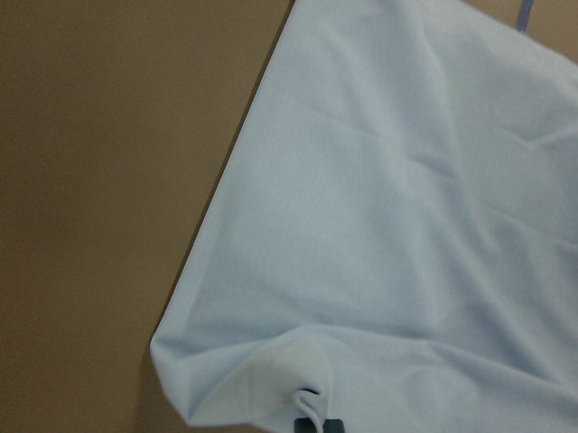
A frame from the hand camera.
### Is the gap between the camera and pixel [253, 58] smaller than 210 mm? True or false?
false

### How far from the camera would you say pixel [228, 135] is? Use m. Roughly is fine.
0.28 m

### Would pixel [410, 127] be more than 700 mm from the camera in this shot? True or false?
false

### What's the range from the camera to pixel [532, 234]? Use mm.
316 mm

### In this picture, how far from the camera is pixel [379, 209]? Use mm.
290 mm

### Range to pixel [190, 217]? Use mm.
269 mm

